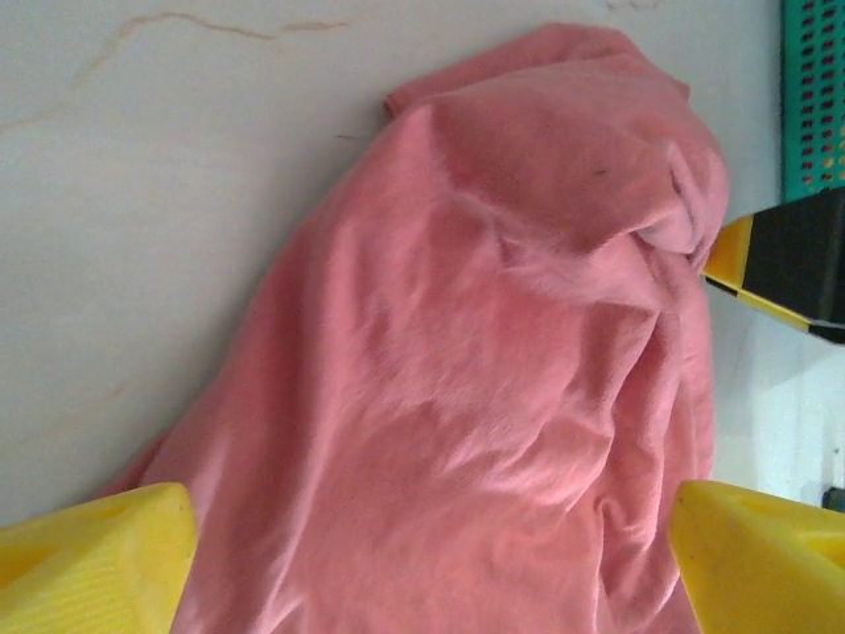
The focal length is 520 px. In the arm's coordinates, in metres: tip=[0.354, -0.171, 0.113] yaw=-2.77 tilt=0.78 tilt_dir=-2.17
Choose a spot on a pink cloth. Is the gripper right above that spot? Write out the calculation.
Pink cloth: at (444, 436)
Going straight down, the gripper lands at: (274, 431)
Gap right in the picture ≈ 0.065 m
Gap up in the picture ≈ -0.013 m
Picture right, in the arm's axes = (cos(yaw), sin(yaw)) = (cos(-2.77), sin(-2.77)) = (-0.932, -0.363)
Picture up, in the arm's axes = (-sin(yaw), cos(yaw)) = (0.363, -0.932)
Move = gap right × picture right + gap up × picture up = 0.065 × (-0.932, -0.363) + (-0.013) × (0.363, -0.932) = (-0.065, -0.011) m
Goal = tip + move = (0.354, -0.171) + (-0.065, -0.011) = (0.289, -0.182) m
Length of the move = √((-0.065)² + (-0.011)²) = 0.066 m
Lined up (within 0.02 m)? 0.066 ≥ 0.02, so no
